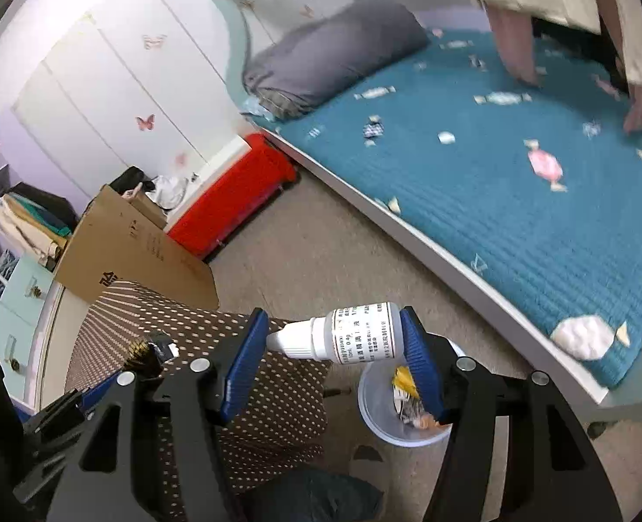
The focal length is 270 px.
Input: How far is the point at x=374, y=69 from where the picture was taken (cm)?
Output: Roughly 95.2 centimetres.
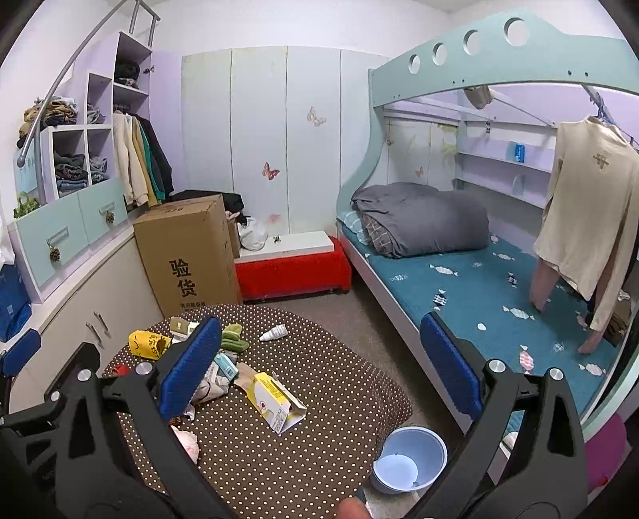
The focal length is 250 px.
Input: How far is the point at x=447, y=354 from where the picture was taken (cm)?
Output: Roughly 8.5 centimetres.
